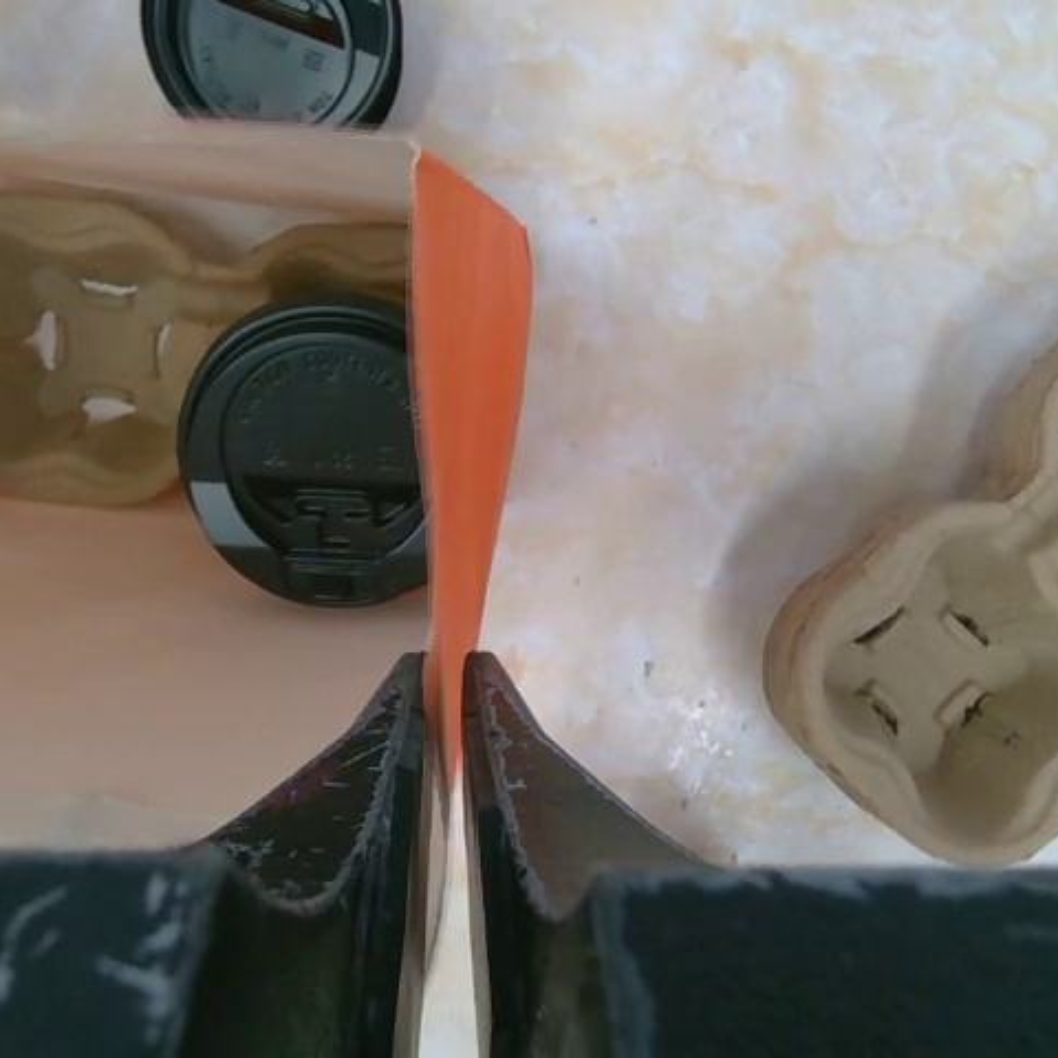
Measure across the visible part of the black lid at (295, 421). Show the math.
Physical span ~ 8.7 cm
Endpoints: (284, 302), (313, 605)
Span in pixels = sqrt((313 - 284)**2 + (605 - 302)**2) = 304 px
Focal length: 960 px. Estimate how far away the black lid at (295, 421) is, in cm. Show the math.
Distance from the camera = focal length * physical span / span in pixels = 960 * 8.7 / 304 = 27.5 cm
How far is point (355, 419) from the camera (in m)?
0.264
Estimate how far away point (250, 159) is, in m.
0.313
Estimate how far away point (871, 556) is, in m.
0.308
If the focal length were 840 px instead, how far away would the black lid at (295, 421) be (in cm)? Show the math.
Distance from the camera = focal length * physical span / span in pixels = 840 * 8.7 / 304 = 24.0 cm
